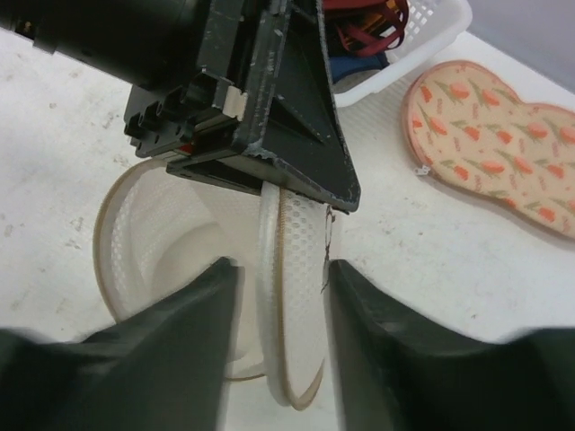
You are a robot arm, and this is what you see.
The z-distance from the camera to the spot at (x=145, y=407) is 6.7cm.
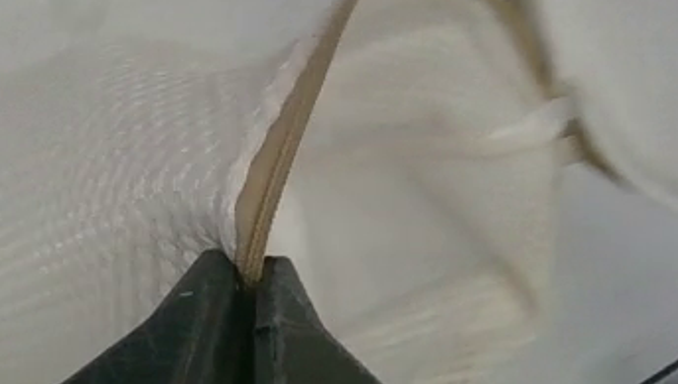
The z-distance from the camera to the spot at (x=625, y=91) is 25.7cm.
